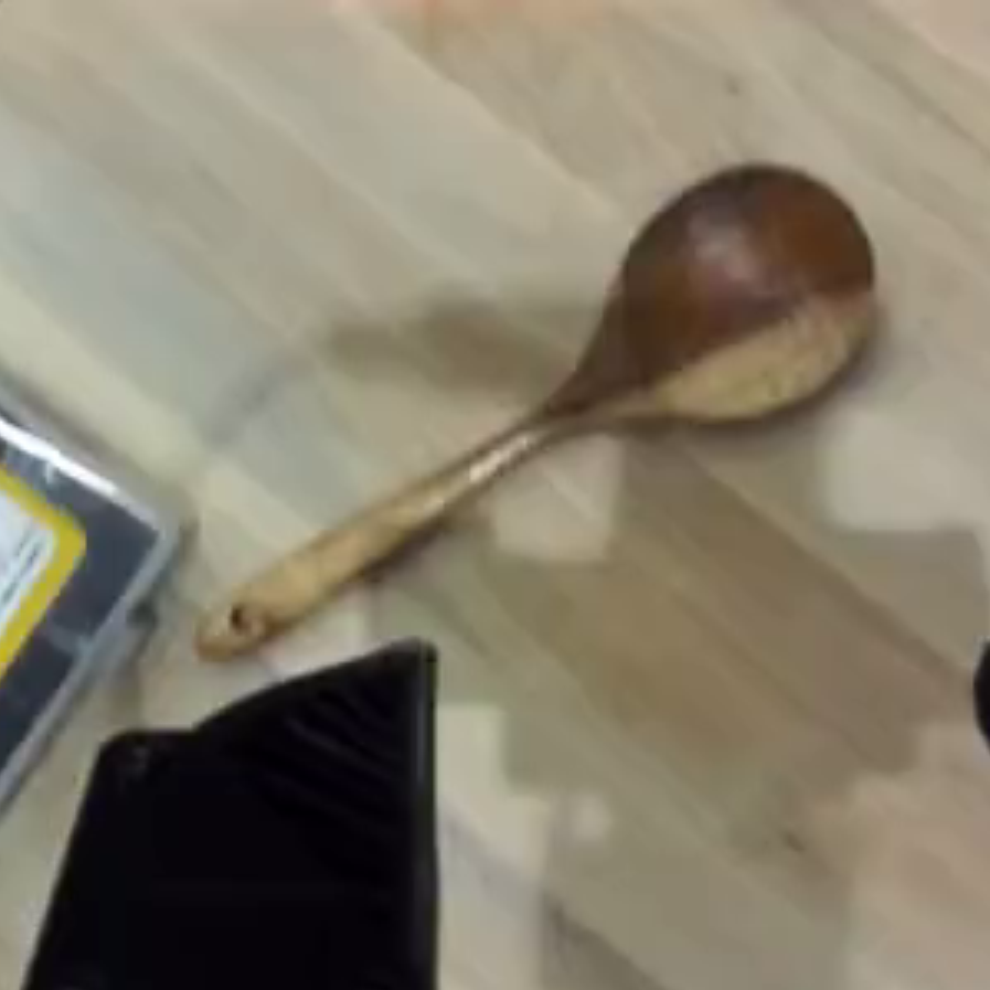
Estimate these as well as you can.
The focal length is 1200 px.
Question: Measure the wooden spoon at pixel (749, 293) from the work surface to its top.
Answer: 1.7 cm.

